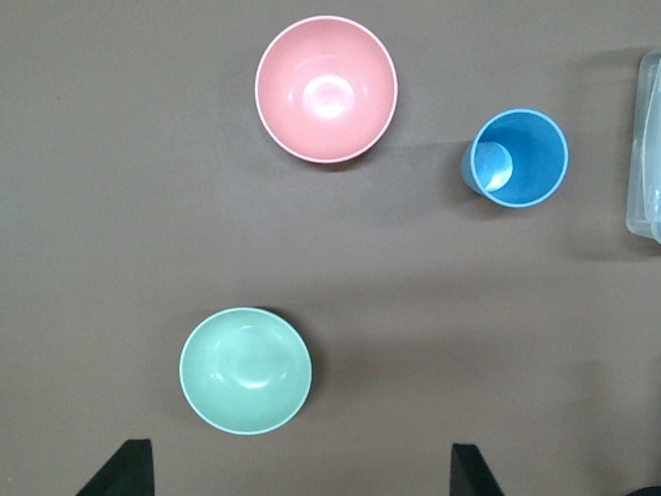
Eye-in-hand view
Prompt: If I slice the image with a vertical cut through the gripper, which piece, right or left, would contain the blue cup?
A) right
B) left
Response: A

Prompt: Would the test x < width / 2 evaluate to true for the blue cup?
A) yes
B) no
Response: B

